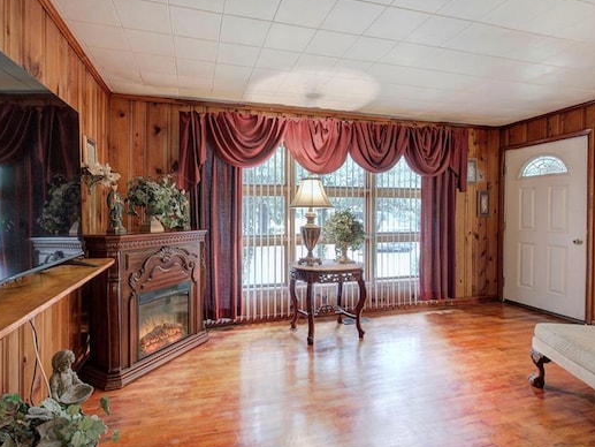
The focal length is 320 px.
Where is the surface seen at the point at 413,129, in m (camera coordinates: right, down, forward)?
(1.38, -1.13, 3.99)

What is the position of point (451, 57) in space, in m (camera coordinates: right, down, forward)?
(1.14, -1.24, 2.48)

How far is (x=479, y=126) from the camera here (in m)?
4.46

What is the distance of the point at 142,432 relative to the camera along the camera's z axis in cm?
175

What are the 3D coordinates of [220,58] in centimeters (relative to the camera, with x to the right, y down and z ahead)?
(-59, -125, 237)

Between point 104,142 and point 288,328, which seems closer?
point 104,142

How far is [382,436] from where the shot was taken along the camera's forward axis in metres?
1.83

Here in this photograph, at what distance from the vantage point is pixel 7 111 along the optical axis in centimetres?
103

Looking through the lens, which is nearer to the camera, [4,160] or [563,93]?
[4,160]

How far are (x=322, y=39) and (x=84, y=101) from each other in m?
1.84

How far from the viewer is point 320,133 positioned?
3.60 metres

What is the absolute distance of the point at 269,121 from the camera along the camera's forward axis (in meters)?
3.40

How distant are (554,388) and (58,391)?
306 centimetres

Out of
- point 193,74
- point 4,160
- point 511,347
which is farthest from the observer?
point 511,347

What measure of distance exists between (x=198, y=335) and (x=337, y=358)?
1.26 metres

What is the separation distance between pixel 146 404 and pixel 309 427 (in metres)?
1.03

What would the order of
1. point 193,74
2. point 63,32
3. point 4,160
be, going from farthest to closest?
point 193,74 > point 63,32 > point 4,160

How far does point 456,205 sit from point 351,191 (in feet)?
4.83

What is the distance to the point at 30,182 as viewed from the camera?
1.16 metres

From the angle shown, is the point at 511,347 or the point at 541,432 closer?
the point at 541,432

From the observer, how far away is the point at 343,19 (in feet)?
6.38

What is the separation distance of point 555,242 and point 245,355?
149 inches

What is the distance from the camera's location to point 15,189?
107 centimetres
